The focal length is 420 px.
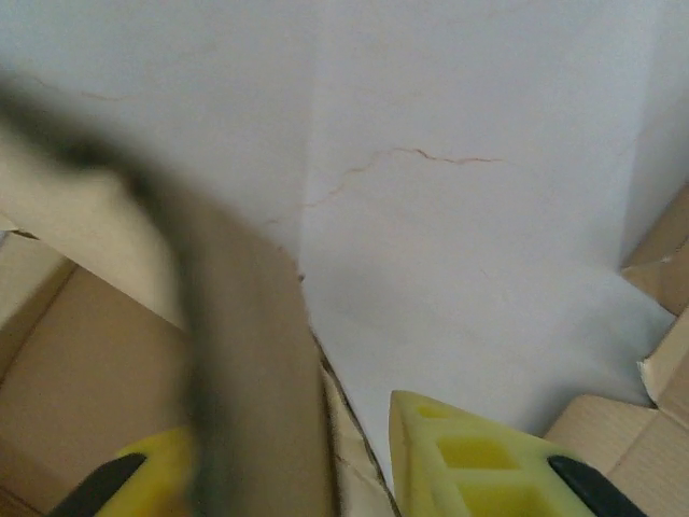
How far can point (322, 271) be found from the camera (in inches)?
9.80

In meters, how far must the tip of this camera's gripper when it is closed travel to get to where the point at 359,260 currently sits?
0.16

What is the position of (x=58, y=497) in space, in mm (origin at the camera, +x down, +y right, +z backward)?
(141, -168, -249)

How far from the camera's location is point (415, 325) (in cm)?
24.5

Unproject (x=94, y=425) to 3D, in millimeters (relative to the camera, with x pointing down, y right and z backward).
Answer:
(100, -148, -250)

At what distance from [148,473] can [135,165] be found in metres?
0.24

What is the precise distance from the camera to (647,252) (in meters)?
0.22

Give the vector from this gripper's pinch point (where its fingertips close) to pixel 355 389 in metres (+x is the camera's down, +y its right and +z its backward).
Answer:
(0.042, 0.006, -0.151)

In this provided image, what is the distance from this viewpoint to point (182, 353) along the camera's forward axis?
9.82 inches

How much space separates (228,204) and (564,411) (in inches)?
8.83

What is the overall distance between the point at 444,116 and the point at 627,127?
0.11 metres

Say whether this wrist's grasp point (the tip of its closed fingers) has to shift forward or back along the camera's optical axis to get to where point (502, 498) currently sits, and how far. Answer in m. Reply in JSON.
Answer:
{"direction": "back", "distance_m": 0.034}

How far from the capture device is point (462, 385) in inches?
9.54

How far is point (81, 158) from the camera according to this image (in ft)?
0.85

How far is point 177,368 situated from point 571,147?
26.6cm

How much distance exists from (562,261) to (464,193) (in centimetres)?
6.8

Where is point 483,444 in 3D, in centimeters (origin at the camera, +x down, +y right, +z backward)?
(3.2, 2.4, -7.2)

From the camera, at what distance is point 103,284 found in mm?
254

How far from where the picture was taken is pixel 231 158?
0.25 m

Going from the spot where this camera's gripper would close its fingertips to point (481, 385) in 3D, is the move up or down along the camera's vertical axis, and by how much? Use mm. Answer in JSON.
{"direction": "down", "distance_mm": 39}

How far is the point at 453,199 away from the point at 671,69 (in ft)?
0.48

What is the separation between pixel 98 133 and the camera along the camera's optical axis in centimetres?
25.9
